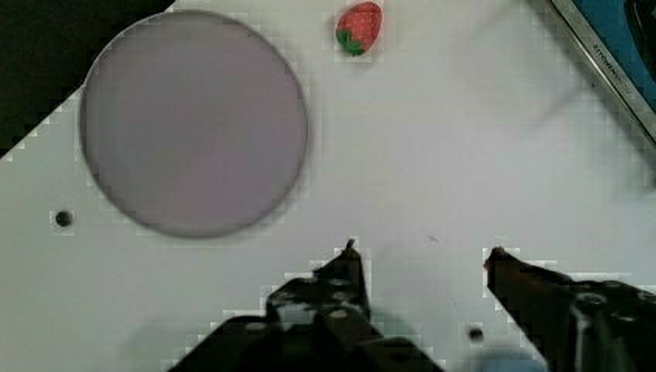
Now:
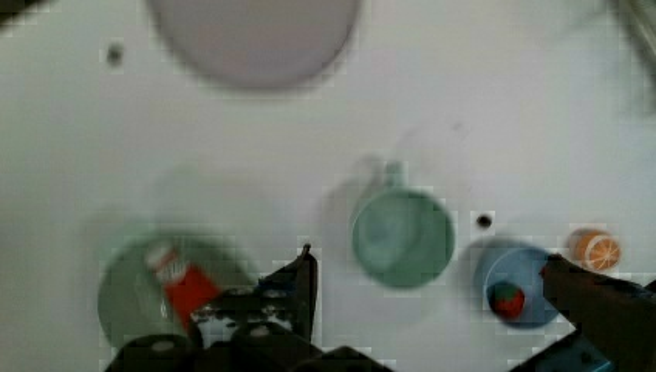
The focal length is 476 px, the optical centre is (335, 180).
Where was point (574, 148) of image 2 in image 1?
out of view
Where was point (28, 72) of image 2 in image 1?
out of view
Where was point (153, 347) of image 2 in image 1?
on the gripper
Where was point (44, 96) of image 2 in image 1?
out of view
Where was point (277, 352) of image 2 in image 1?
on the gripper
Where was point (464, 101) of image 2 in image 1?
out of view
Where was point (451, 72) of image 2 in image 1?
out of view
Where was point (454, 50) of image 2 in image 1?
out of view
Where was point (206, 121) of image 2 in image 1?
out of view
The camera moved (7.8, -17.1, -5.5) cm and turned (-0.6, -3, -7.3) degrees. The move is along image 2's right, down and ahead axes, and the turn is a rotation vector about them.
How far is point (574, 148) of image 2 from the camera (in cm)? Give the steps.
In image 1: out of view, so can't triangulate
Depth: about 58.0 cm
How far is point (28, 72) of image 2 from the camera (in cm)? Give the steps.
In image 1: out of view, so can't triangulate
Depth: about 55.5 cm
